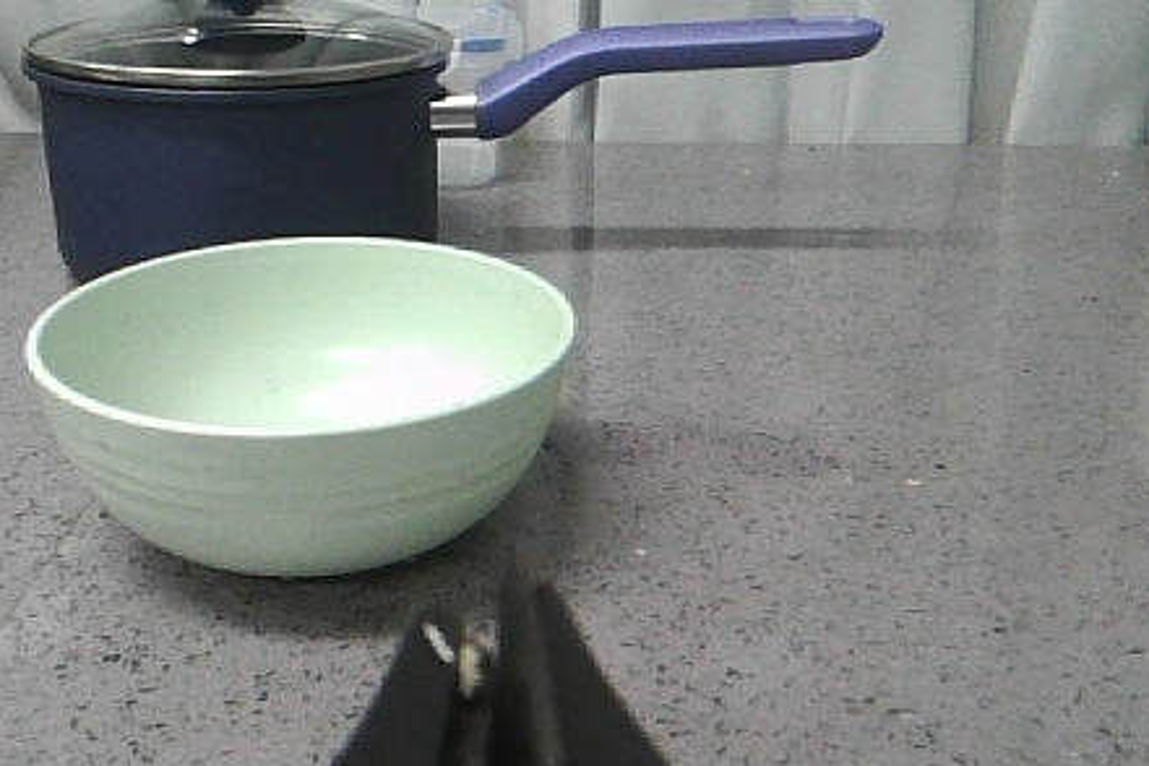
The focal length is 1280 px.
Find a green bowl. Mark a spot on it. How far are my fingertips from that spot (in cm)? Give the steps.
Where the fingertips would meet: pixel (498, 697), depth ≈ 11.7 cm
Green bowl: pixel (303, 402), depth ≈ 38.0 cm
Ahead = object depth - fingertip depth = 38.0 - 11.7 = 26.3 cm
Right of the fingertips ≈ -5.1 cm
Down from the fingertips ≈ -1.5 cm
Straight-line distance = sqrt(ahead^2 + right^2 + down^2) = sqrt(26.3^2 + (-5.1)^2 + (-1.5)^2) = 26.8 cm
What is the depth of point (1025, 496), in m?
0.350
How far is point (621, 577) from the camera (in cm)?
31.3
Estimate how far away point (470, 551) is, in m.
0.325
